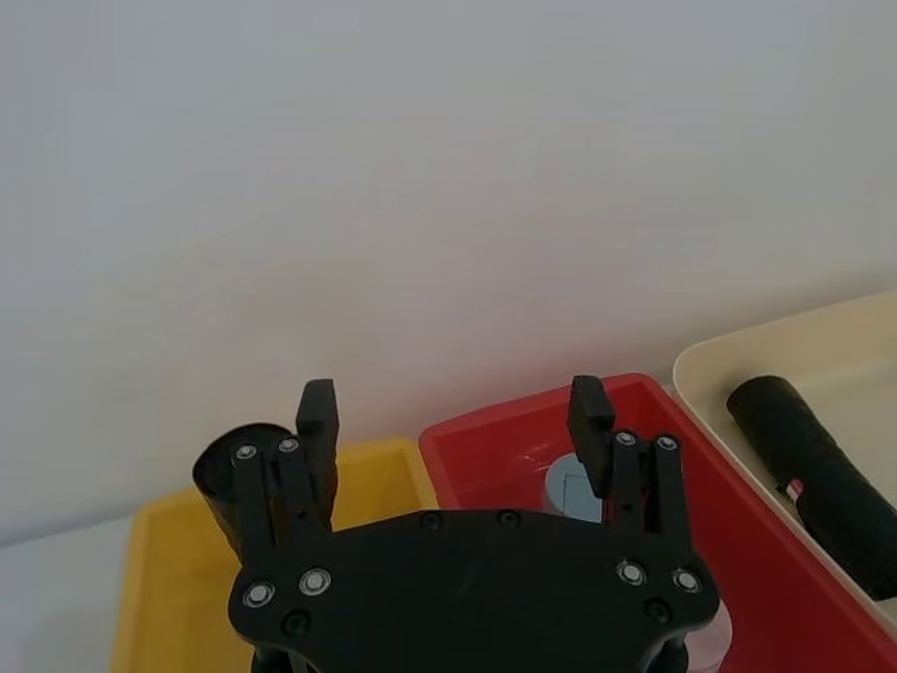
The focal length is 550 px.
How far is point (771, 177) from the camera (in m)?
0.42
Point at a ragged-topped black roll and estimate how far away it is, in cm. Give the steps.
Position in the image: (848, 518)
Opposite edges: (797, 508), (852, 462)
Apparent size = √((852 - 797)² + (508 - 462)²) = 72 px
True size ≈ 5.1 cm
Distance from the camera = focal length × true size / apparent size = 550 × 5.1 / 72 = 39.0 cm
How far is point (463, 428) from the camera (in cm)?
40.1
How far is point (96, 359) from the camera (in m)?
0.35
